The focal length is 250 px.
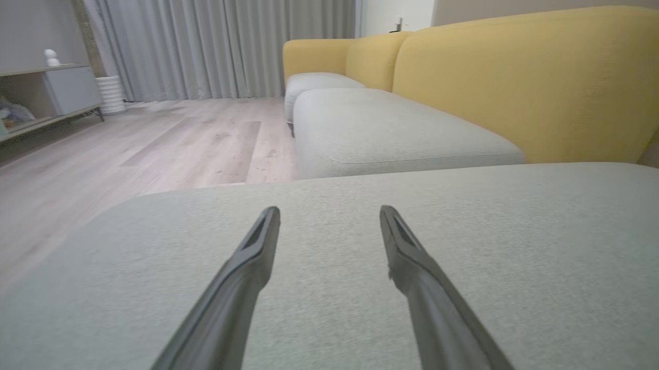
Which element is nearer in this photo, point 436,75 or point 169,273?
point 169,273

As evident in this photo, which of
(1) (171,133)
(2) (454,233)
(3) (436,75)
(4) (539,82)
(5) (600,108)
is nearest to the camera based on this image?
(2) (454,233)

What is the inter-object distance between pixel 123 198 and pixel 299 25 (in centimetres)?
301.2

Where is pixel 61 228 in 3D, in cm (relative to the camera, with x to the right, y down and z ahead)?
(-98.0, 12.1, 87.4)

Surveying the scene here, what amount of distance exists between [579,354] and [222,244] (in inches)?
11.72

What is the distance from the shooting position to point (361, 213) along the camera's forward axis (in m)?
0.298

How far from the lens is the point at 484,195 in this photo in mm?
331

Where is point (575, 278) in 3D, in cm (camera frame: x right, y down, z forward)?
(21.1, 7.1, 20.5)

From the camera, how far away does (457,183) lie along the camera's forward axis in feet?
1.199

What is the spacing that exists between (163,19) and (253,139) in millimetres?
2378

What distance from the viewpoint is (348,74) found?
2463 mm

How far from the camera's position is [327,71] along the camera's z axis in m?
2.647

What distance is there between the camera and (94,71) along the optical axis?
234.4 centimetres

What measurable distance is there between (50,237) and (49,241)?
0.027 m

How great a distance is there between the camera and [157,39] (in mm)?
2885

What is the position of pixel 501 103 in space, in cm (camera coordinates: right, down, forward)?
(52.9, -28.5, 75.7)

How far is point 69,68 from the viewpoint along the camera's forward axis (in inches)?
72.47

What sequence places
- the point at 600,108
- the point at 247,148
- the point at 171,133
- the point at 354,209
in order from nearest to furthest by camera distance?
the point at 354,209, the point at 600,108, the point at 247,148, the point at 171,133

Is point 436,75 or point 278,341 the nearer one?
point 278,341

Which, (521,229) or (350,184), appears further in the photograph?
(350,184)

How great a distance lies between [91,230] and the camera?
0.301 m

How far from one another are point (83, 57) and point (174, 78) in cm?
92.8

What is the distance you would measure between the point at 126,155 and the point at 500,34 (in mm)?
1939
